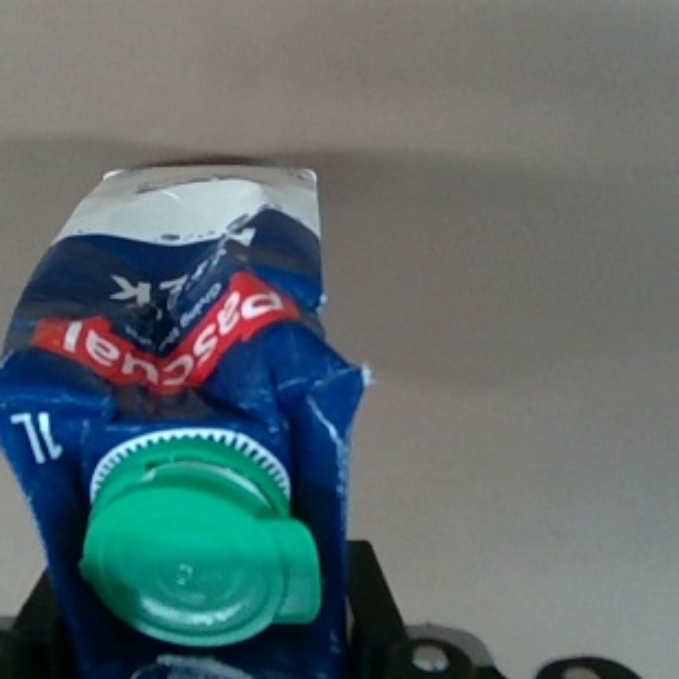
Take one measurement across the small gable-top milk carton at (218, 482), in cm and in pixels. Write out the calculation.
True span: about 4.9 cm
Opposite edges: (18, 482), (348, 482)
Span in the image = 348 - 18 = 330 px
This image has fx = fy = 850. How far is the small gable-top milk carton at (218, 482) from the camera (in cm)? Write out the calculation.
Depth = focal length * true span / span in the image = 850 * 4.9 / 330 = 12.6 cm
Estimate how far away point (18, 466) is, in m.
0.123
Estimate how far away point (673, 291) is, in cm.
35.6
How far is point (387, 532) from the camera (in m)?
0.412
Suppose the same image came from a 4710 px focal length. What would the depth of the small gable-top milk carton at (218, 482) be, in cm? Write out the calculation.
Depth = focal length * true span / span in the image = 4710 * 4.9 / 330 = 69.9 cm
